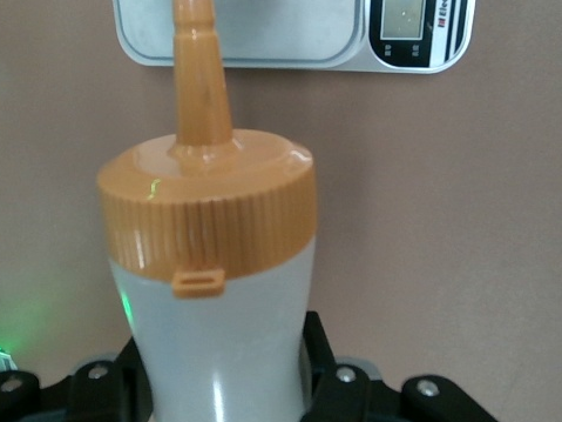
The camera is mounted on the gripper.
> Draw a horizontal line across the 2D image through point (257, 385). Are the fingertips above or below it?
Above.
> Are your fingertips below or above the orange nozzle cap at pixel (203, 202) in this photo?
Below.
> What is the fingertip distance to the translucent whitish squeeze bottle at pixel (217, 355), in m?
0.073 meters.
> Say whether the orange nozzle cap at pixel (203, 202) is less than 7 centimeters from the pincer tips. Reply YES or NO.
NO.
